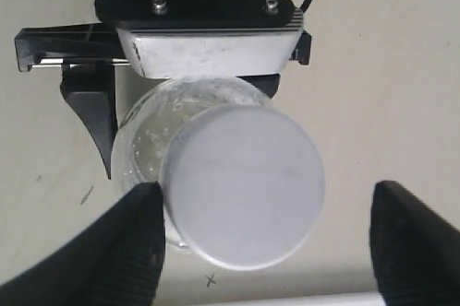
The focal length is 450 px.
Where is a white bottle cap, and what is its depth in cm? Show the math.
Location: (244, 182)
Edges: (243, 107), (243, 270)
Size in the image = 270 − 107 = 163 px
True size ≈ 3.8 cm
Depth = focal length × true size / size in the image = 450 × 3.8 / 163 = 10.5 cm
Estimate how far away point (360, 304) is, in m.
0.360
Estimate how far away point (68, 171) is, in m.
0.313
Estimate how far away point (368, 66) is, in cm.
38.6
